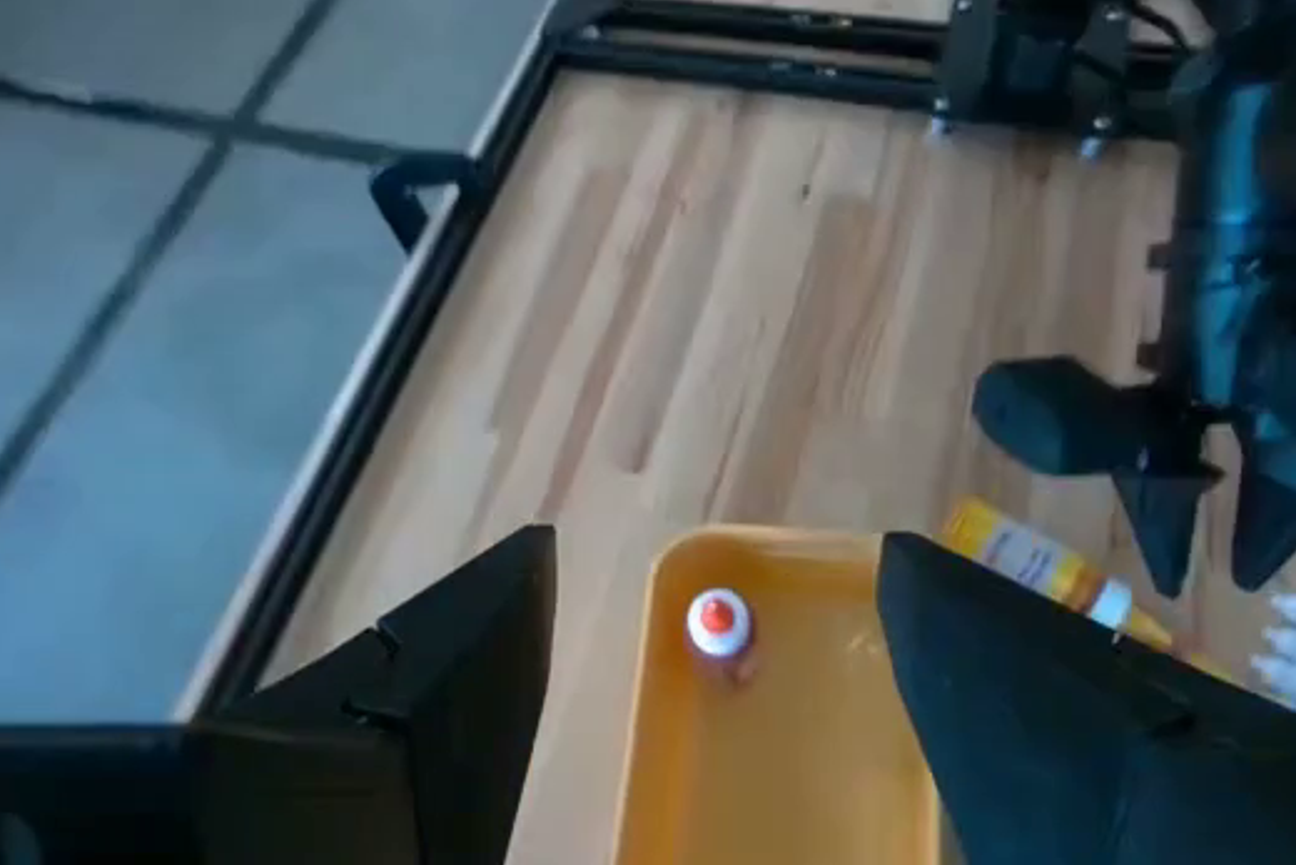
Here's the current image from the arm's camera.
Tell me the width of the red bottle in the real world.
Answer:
0.029 m
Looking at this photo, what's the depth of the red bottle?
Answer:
0.357 m
